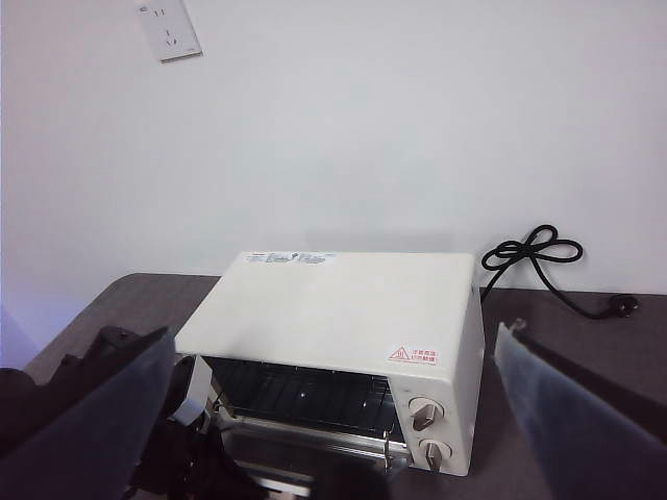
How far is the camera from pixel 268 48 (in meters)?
0.706

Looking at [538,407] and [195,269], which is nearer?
[538,407]

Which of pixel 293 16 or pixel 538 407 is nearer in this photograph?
pixel 538 407

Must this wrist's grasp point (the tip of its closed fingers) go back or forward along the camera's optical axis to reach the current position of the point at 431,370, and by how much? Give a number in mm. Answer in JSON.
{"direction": "forward", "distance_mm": 347}

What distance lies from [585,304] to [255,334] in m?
0.536

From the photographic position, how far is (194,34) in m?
0.730

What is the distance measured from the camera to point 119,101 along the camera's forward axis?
0.855 m

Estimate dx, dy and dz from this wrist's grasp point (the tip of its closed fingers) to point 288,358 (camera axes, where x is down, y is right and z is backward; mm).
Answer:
(95, -62, -409)

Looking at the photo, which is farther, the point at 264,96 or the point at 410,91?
the point at 264,96

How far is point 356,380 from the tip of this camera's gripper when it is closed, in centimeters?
59.9

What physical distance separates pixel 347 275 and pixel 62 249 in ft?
3.008

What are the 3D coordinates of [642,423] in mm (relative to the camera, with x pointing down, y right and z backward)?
(31, 53, -83)

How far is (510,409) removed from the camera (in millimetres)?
644

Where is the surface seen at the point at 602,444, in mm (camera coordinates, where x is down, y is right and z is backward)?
(37, 50, -90)

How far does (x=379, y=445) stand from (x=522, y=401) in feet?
1.661

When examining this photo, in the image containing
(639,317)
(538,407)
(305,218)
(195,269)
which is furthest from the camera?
(195,269)

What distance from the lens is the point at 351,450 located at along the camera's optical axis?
0.610m

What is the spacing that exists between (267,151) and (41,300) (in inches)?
39.72

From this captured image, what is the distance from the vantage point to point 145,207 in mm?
1009

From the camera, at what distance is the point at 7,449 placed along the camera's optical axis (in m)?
0.070

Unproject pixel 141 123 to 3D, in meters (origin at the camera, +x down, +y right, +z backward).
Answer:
(-0.231, -0.370, -0.871)

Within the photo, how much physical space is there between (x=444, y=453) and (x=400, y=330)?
0.150 metres

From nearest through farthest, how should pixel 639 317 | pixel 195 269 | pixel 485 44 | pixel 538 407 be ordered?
pixel 538 407, pixel 485 44, pixel 639 317, pixel 195 269

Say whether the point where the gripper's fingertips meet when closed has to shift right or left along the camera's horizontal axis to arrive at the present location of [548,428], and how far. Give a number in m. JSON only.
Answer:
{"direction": "right", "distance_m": 0.046}

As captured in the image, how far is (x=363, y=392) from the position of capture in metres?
0.681

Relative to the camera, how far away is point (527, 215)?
2.427ft

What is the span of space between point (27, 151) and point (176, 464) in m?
0.890
